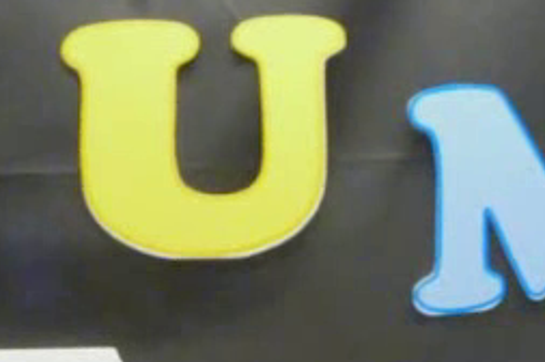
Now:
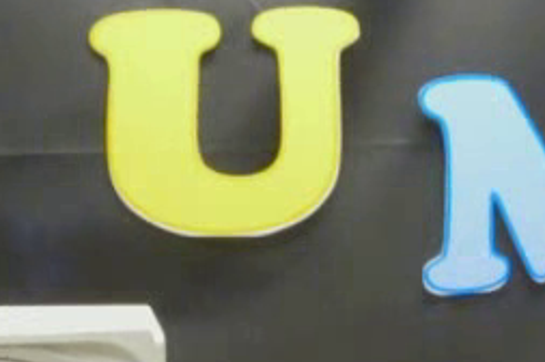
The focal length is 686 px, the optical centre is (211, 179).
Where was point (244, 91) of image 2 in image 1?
[224, 105]
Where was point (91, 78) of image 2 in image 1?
[64, 93]
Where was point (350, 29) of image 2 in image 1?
[334, 37]
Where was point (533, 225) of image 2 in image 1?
[528, 240]
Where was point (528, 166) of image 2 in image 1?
[523, 179]
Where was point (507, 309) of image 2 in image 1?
[501, 328]
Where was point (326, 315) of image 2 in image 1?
[312, 338]
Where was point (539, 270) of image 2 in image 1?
[535, 287]
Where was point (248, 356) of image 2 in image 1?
out of view
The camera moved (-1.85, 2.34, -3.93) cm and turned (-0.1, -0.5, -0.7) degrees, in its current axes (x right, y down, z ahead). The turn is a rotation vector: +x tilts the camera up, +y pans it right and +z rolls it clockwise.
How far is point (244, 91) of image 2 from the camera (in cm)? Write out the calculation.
Same point in image 1: (224, 105)
Lens distortion: too large to triangulate
Depth by eye ≈ 91.2 cm
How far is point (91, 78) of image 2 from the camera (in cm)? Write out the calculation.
Same point in image 1: (64, 93)
Lens distortion: too large to triangulate
Depth by eye ≈ 91.3 cm
